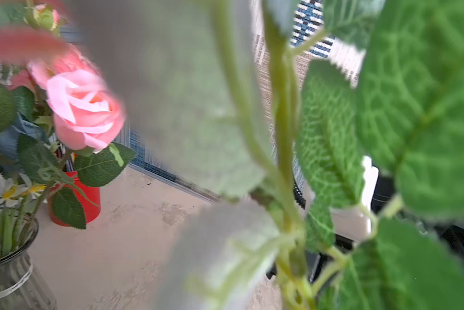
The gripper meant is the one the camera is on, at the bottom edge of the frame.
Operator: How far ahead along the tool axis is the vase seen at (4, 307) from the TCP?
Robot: 147 mm from the fingertips.
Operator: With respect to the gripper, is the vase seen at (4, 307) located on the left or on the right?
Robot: Left for the vase seen at (4, 307).
